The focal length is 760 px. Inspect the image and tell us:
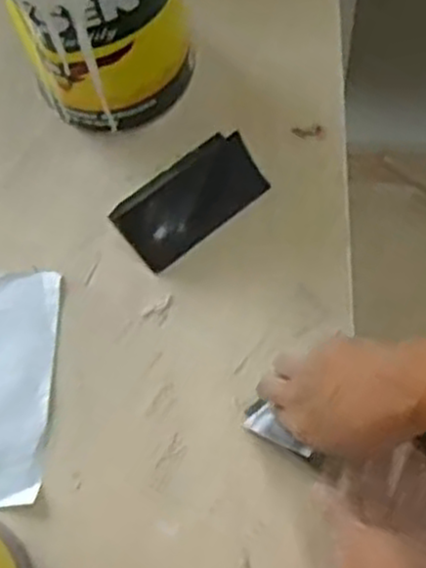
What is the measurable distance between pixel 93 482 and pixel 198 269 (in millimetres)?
210

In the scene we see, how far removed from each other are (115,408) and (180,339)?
0.08 metres

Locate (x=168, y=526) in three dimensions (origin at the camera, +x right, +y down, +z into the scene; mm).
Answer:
(-37, 202, 644)

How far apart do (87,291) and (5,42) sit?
31.7 cm

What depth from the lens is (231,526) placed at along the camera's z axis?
0.65 metres

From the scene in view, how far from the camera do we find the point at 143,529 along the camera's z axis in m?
0.65

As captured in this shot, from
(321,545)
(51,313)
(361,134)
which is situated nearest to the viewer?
(321,545)

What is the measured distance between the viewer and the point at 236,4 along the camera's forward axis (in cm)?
80.2

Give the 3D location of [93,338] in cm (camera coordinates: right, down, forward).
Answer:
(-10.9, 5.0, 70.1)

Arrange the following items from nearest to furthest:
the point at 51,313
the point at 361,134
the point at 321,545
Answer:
the point at 321,545
the point at 51,313
the point at 361,134

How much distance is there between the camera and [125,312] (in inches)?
27.76

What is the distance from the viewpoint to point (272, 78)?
78.1cm

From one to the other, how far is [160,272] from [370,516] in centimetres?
28.4

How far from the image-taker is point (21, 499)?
651 millimetres

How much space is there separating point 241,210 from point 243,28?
0.21 m

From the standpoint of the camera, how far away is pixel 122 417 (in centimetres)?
66.9

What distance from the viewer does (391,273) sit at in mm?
1534

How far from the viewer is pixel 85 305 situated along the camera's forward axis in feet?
2.34

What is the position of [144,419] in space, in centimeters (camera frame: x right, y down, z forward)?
(-6.0, 11.8, 66.8)

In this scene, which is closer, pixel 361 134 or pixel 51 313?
pixel 51 313

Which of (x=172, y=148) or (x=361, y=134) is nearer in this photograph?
(x=172, y=148)

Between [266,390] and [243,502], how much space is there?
0.11 m

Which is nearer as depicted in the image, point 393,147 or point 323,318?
point 323,318
